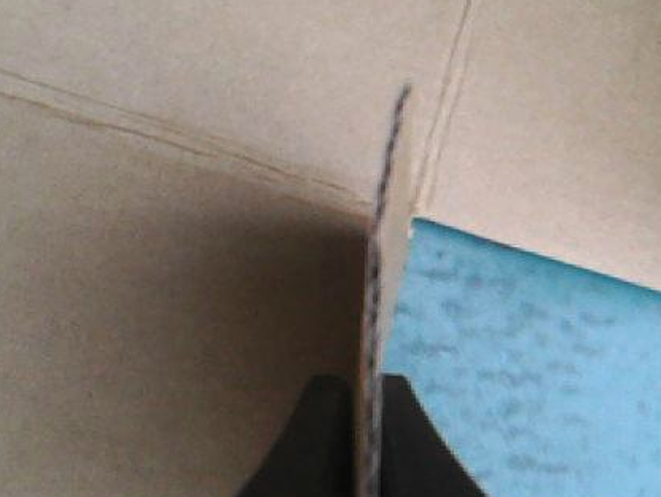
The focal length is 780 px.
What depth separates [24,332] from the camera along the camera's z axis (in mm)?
156

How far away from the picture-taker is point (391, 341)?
17.6 cm

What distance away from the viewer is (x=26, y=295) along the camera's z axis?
0.511 feet

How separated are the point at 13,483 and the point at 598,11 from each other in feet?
0.54

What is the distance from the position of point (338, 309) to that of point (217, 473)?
0.139 ft

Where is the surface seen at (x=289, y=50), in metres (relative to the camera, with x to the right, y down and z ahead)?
(-0.009, -0.042, 0.167)

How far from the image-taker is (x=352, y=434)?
0.10 m

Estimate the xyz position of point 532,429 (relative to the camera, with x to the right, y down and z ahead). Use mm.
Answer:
(47, 42, 185)

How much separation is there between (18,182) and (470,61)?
0.10 metres

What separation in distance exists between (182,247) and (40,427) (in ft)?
0.14

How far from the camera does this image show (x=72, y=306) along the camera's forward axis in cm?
15.8

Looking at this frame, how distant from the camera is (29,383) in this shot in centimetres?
15.7

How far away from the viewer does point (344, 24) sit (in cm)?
17.0

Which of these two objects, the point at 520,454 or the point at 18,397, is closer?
the point at 18,397

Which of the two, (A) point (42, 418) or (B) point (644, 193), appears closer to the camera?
(A) point (42, 418)

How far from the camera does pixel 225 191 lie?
16.5cm

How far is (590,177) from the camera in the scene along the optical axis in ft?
0.61

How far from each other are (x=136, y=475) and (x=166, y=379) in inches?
0.78

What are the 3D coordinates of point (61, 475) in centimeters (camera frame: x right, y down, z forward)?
(-5.3, 4.5, 15.9)
